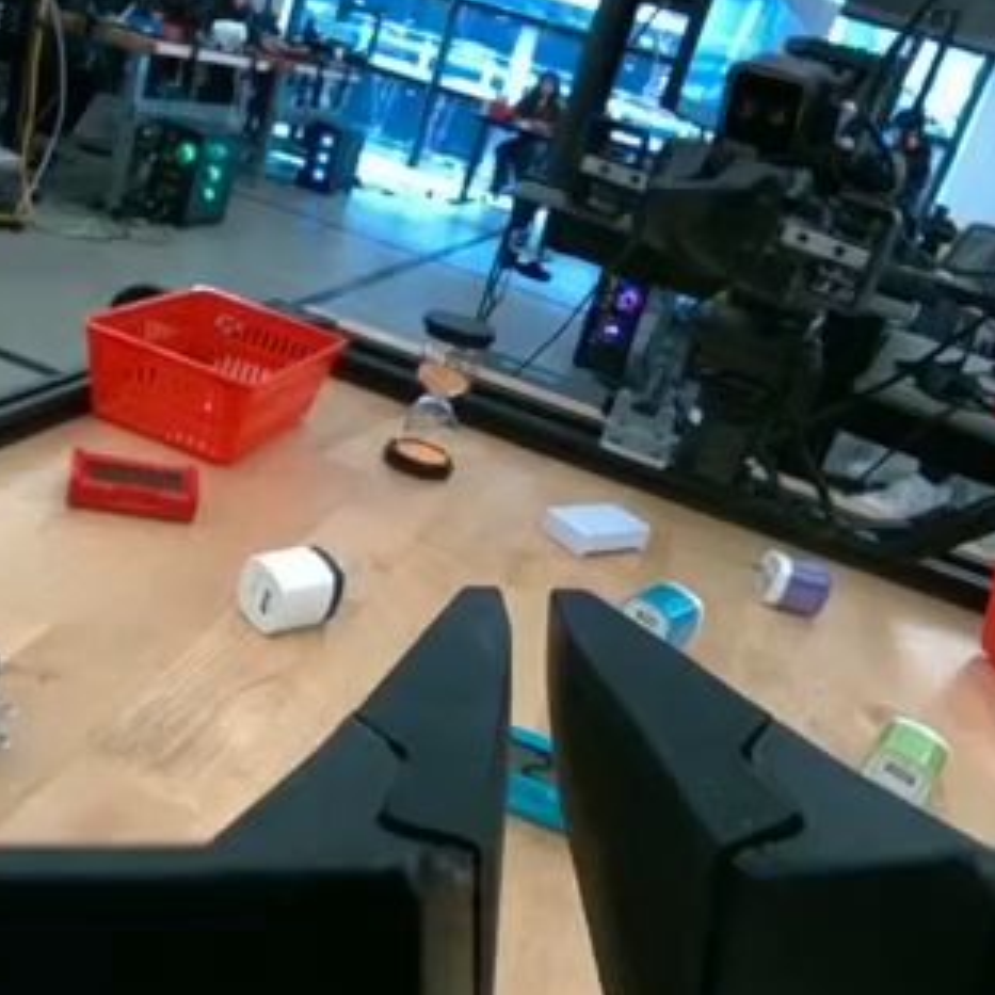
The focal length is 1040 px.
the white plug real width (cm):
4.3
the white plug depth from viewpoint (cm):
43.5
